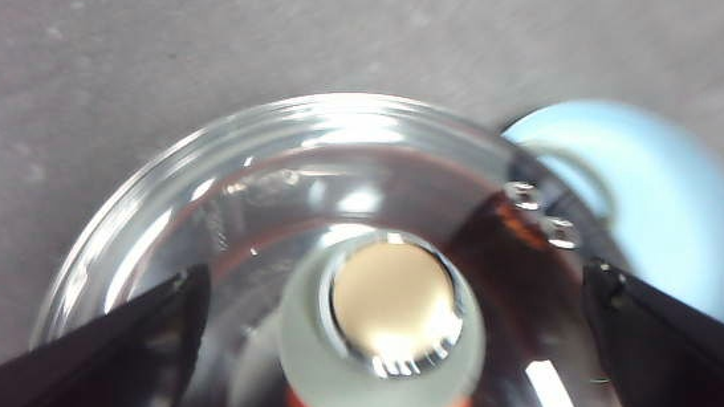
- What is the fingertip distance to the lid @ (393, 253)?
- 7.2 centimetres
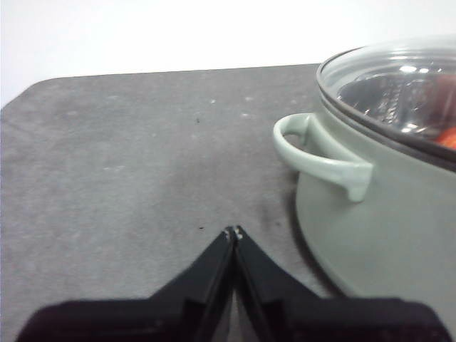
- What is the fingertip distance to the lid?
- 25.1 centimetres
